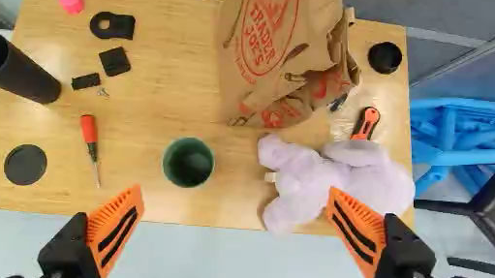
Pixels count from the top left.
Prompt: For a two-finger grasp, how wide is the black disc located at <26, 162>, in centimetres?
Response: 9.5 cm

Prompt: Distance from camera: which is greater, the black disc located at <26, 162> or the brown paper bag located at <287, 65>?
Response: the black disc

